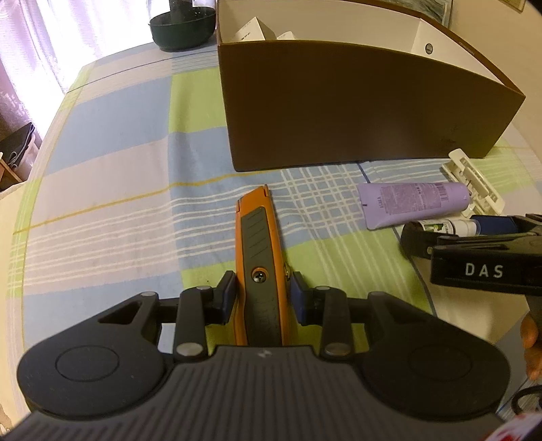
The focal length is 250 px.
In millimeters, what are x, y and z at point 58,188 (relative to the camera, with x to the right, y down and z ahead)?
(-226, -30, 209)

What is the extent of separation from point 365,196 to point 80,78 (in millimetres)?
529

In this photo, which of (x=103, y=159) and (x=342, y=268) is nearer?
(x=342, y=268)

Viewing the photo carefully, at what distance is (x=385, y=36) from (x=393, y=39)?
0.064 ft

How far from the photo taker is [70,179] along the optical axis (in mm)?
214

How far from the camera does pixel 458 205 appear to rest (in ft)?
0.581

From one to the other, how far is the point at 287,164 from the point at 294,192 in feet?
0.092

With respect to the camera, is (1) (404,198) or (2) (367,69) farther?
(1) (404,198)

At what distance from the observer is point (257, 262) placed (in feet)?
0.502

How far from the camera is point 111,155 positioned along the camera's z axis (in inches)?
9.07

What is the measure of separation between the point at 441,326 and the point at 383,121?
0.174 meters

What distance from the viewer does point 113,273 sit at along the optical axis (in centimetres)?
16.9

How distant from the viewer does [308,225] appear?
195 mm

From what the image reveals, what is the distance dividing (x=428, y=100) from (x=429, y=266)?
0.139 metres

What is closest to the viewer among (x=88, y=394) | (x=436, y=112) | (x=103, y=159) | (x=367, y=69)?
(x=88, y=394)

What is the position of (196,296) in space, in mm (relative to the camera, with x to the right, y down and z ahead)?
(-27, 32, 96)

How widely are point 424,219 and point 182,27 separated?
0.434 metres

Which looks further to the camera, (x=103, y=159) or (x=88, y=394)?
(x=103, y=159)

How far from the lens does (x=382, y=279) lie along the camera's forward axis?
17.3cm

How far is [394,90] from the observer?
0.511 ft

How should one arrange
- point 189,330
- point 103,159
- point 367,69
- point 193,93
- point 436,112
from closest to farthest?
point 189,330
point 367,69
point 436,112
point 103,159
point 193,93

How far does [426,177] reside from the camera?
22.4 cm

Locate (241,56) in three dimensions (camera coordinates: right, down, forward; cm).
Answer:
(-1.4, -9.3, 12.7)
